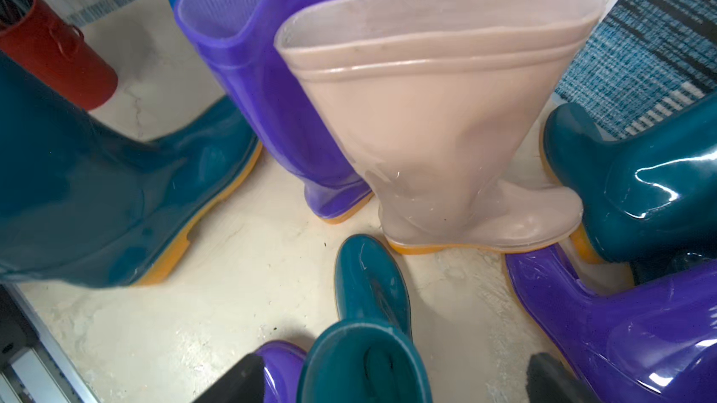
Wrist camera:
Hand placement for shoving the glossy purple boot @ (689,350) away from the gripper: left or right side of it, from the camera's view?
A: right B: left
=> B: left
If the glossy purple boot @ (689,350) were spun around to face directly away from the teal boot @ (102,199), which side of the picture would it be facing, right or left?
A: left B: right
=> B: right
